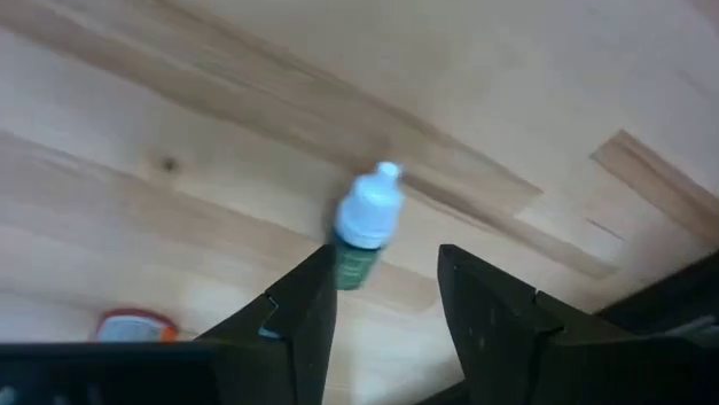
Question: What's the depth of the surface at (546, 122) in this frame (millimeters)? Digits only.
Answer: 107

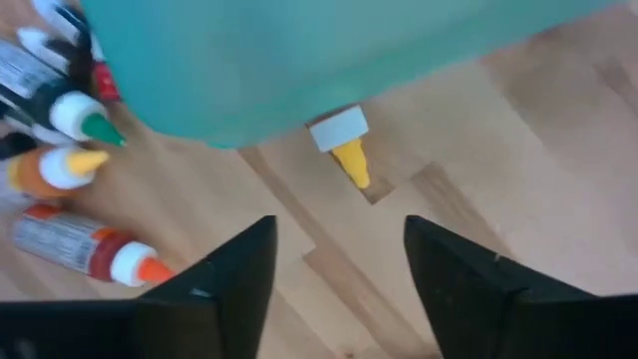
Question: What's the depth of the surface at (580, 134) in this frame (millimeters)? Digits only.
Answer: 155

